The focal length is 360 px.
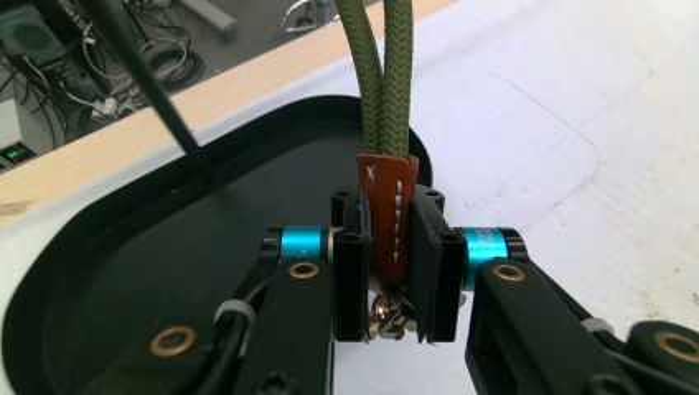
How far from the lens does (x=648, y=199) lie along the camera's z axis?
0.888ft

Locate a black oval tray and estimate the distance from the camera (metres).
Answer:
(155,247), 0.267 metres

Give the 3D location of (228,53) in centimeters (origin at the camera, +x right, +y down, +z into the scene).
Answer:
(-51.6, -61.4, 151.5)

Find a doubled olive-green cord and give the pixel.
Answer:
(379, 74)

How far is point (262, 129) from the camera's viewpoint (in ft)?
0.99

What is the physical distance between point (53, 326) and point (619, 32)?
0.56 m

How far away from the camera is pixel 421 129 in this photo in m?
0.32

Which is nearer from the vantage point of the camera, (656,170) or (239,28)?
(656,170)

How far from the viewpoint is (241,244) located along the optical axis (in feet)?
0.88

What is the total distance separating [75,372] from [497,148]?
0.34 metres

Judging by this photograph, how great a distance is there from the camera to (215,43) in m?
1.55

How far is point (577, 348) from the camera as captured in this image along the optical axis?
51 millimetres

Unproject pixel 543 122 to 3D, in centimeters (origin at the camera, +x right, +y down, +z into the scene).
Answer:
(17.0, -6.6, 31.4)

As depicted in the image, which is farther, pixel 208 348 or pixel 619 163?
pixel 619 163

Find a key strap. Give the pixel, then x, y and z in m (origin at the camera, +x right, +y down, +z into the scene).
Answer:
[388, 213], at (0.010, 0.004, 0.090)

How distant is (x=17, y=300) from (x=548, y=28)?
51.2cm

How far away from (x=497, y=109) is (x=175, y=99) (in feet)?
1.06

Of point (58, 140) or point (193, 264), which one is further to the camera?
point (58, 140)

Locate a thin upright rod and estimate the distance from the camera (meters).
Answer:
(155,91), 0.203 meters

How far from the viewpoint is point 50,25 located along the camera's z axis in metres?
1.14

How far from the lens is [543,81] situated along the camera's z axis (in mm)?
339
